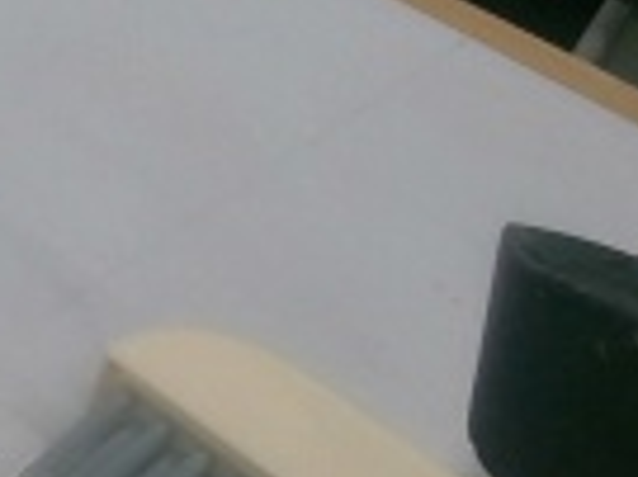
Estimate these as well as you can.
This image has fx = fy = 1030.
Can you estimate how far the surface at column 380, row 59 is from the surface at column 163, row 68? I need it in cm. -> 10.2 centimeters
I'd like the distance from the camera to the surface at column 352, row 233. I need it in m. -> 0.310 meters
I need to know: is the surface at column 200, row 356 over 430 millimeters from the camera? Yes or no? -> no
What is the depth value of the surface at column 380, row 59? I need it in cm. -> 41.6 centimeters
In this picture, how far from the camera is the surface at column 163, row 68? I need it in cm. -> 34.7 centimeters
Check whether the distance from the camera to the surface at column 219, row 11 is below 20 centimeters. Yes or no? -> no
